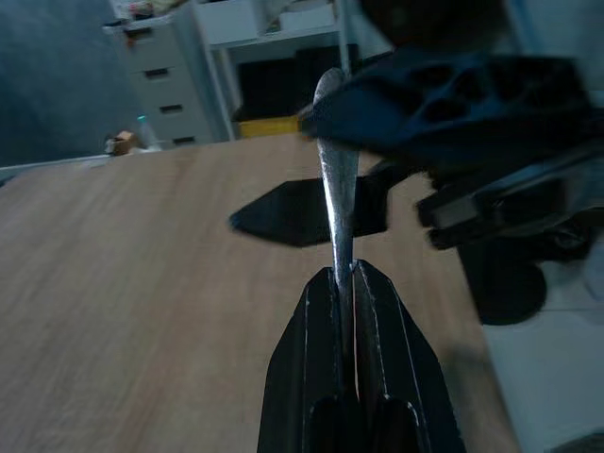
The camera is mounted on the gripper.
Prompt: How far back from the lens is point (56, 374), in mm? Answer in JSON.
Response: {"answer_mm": 297}

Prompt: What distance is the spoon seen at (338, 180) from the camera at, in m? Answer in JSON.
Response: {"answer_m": 0.098}

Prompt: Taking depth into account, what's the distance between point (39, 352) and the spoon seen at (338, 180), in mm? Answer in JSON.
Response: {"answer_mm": 336}

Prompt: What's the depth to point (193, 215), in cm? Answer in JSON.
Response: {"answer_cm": 43.8}

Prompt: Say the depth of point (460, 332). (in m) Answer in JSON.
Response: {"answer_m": 0.260}

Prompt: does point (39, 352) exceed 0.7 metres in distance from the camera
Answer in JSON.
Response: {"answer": false}

